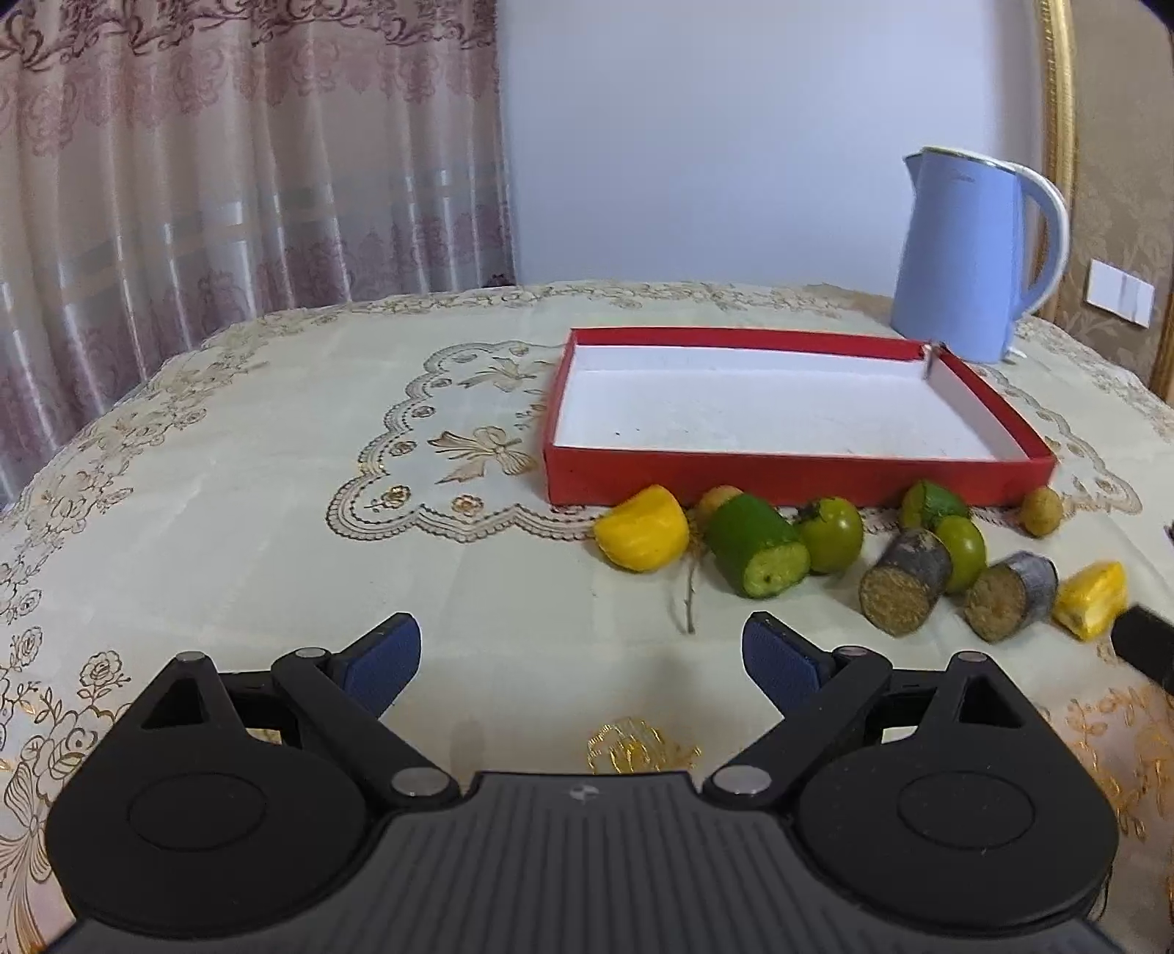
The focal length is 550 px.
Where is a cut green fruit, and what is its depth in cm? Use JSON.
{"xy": [760, 555], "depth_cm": 20.9}
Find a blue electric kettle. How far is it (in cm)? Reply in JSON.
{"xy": [960, 293], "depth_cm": 45.2}
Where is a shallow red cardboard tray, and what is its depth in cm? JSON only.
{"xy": [780, 415], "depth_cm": 35.4}
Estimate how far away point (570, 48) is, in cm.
98.4
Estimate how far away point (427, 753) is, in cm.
16.3
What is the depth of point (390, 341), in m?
0.512
